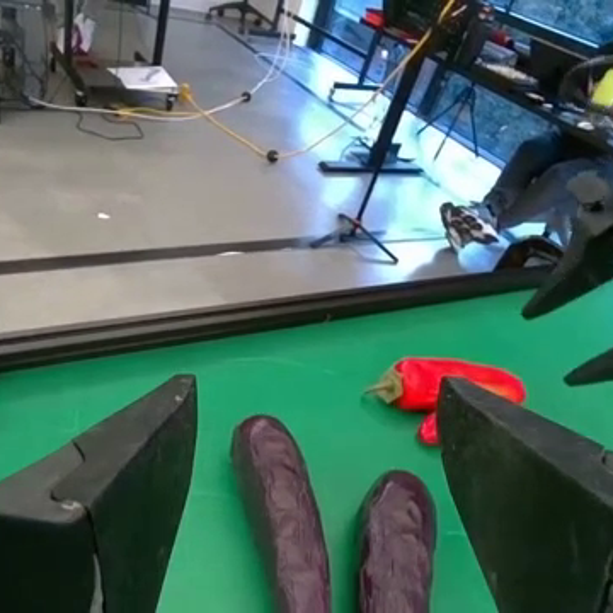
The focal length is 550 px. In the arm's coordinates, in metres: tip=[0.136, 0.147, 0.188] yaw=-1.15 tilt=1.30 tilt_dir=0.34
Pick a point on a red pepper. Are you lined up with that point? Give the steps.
Red pepper: pixel (407, 389)
Spot straight below the gripper: below the image
Offset right in the image ≈ 0.148 m
Offset up in the image ≈ 0.210 m
Image right, in the arm's axes = (cos(yaw), sin(yaw)) = (cos(-1.15), sin(-1.15)) = (0.408, -0.913)
Image up, in the arm's axes = (-sin(yaw), cos(yaw)) = (0.913, 0.408)
Move = offset right × image right + offset up × image up = 0.148 × (0.408, -0.913) + 0.210 × (0.913, 0.408) = (0.252, -0.049) m
Target = tip + move = (0.136, 0.147) + (0.252, -0.049) = (0.388, 0.098) m
Distance to move = √(0.252² + (-0.049)²) = 0.257 m
Lined up (within 0.02 m)? 0.257 ≥ 0.02, so no
